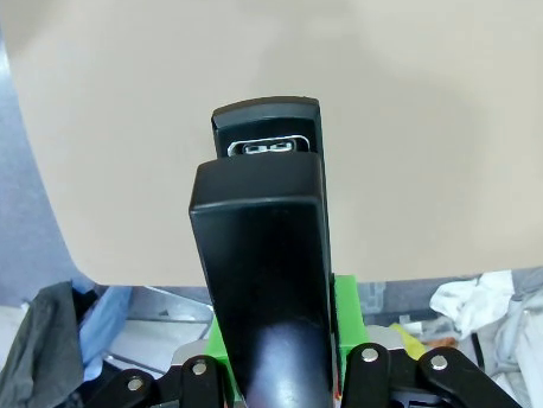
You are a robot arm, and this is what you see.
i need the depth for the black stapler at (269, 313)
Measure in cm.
10.0 cm
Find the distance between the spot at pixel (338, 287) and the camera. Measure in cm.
13.8 cm
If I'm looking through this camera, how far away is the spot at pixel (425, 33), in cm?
31.3 cm
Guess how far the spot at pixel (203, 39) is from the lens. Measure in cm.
33.9 cm
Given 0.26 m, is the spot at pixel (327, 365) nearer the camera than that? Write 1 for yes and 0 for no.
1
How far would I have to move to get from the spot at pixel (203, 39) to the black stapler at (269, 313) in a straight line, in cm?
29.5 cm
